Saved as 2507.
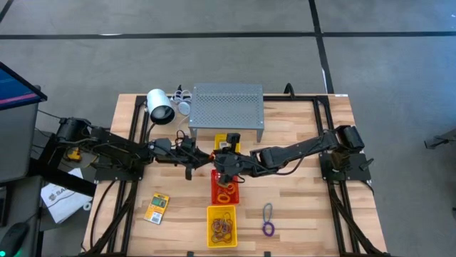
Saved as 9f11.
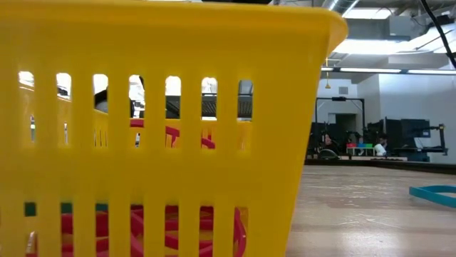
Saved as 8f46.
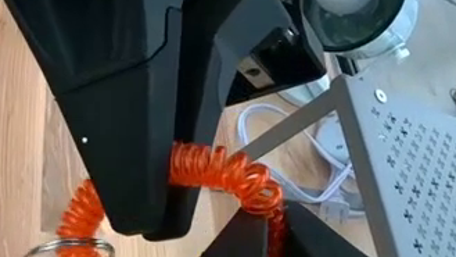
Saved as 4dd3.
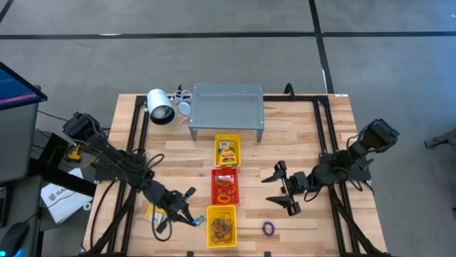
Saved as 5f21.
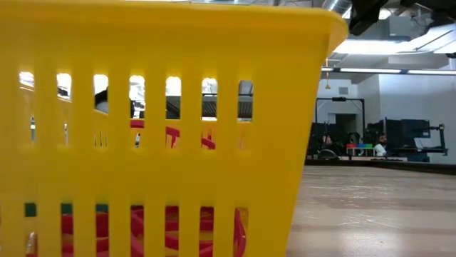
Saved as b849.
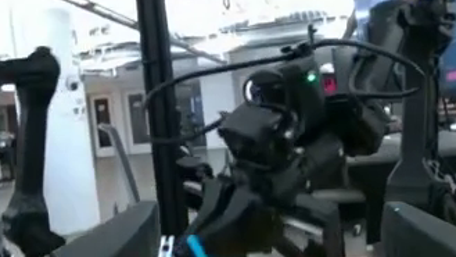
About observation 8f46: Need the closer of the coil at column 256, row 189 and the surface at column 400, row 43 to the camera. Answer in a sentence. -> That would be the coil at column 256, row 189.
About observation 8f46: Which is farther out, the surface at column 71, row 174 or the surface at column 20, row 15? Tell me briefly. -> Looks like the surface at column 71, row 174.
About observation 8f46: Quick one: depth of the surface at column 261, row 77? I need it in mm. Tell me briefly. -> Roughly 196 mm.
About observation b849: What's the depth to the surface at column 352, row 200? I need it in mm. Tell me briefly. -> 1009 mm, roughly.
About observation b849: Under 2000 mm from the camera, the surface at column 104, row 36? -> No
